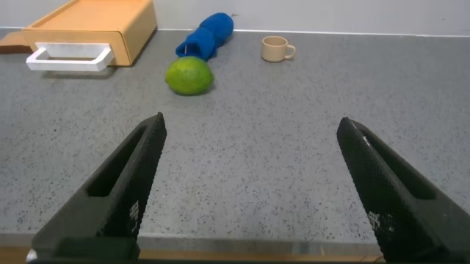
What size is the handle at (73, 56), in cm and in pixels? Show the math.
True size ≈ 15.6 cm
Endpoints: (29, 56), (114, 57)
Apparent size = sqrt((114 - 29)^2 + (57 - 56)^2) = 85 px
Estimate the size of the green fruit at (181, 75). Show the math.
True size ≈ 8.2 cm
Endpoints: (165, 75), (213, 75)
Apparent size = 213 - 165 = 48 px
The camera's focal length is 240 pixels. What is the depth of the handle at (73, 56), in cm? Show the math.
Depth = focal length * true size / apparent size = 240 * 15.6 / 85 = 44.0 cm
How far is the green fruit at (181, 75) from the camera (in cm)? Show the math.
Depth = focal length * true size / apparent size = 240 * 8.2 / 48 = 41.0 cm
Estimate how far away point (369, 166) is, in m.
0.10
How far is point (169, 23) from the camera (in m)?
0.64
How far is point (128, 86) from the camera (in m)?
0.46
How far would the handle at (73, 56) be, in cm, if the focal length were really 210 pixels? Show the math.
Depth = focal length * true size / apparent size = 210 * 15.6 / 85 = 38.5 cm
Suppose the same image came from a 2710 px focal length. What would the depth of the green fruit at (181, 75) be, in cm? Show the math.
Depth = focal length * true size / apparent size = 2710 * 8.2 / 48 = 463.0 cm
